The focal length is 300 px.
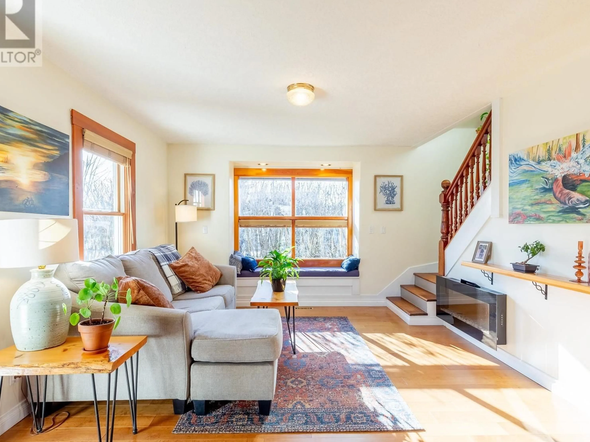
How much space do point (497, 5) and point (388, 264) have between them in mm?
3509

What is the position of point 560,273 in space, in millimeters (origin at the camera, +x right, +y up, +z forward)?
(1924, -378, 2213)

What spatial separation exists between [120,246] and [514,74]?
3.97 meters

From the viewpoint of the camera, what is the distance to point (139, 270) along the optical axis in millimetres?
2549

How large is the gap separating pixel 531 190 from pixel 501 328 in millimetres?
1246

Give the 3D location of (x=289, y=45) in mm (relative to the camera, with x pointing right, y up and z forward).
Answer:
(-42, 1128, 1885)

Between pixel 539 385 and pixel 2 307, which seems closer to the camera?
pixel 2 307

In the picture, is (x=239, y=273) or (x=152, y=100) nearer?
(x=152, y=100)

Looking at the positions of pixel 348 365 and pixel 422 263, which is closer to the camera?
pixel 348 365

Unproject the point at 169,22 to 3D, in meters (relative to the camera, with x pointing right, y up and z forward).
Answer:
(-0.72, 1.13, 1.64)

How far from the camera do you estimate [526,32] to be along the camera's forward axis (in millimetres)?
1806

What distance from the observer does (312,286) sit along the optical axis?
444 cm

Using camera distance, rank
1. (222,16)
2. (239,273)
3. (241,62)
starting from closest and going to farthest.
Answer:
(222,16)
(241,62)
(239,273)

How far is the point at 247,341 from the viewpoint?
1.86 m

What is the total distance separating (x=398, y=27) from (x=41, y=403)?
3.22 m

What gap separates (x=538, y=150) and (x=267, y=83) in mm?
2206

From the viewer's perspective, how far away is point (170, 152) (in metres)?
4.33

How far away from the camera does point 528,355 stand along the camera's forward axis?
8.20 feet

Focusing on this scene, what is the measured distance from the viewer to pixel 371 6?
1549 mm

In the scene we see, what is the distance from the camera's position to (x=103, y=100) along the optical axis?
8.87 feet

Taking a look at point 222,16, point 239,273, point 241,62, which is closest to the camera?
point 222,16

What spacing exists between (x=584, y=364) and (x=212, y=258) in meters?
3.96

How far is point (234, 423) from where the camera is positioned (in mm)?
1848
